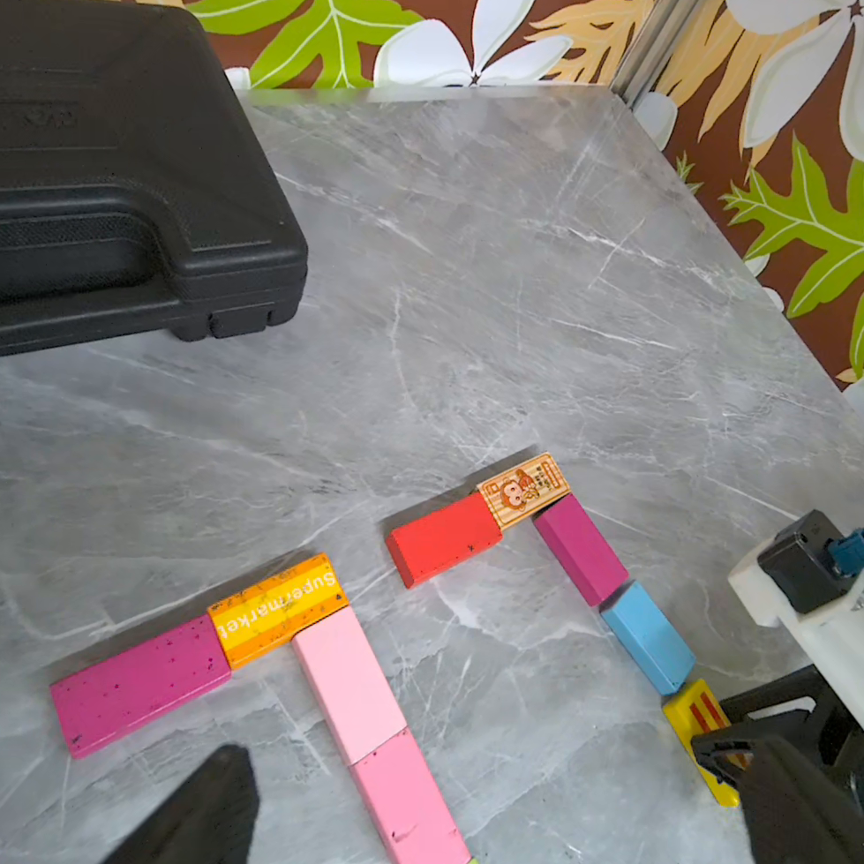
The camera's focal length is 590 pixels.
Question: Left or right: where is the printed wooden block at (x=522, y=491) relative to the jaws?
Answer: right

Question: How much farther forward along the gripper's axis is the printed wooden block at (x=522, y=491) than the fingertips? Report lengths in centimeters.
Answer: 25.0 centimeters

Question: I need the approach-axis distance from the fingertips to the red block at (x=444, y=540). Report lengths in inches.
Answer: 8.2 inches

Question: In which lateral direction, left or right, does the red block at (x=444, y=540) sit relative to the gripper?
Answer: left

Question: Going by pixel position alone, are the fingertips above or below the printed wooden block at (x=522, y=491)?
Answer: below

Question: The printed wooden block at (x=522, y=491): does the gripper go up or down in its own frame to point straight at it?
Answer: down

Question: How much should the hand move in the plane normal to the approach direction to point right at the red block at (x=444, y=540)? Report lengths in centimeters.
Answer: 2.9 centimeters left and 10.5 centimeters down

